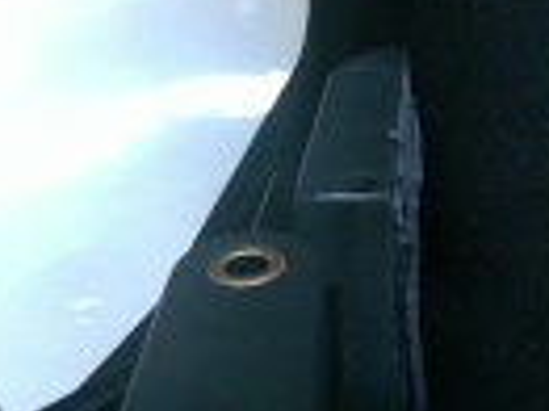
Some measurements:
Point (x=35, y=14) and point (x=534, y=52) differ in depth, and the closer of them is point (x=534, y=52).
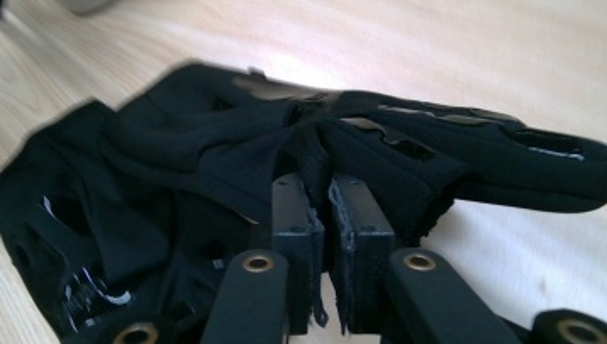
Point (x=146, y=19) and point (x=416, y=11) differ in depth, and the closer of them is point (x=416, y=11).
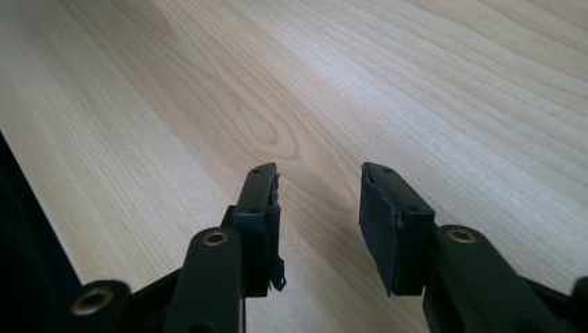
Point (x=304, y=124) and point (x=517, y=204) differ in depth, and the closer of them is point (x=517, y=204).
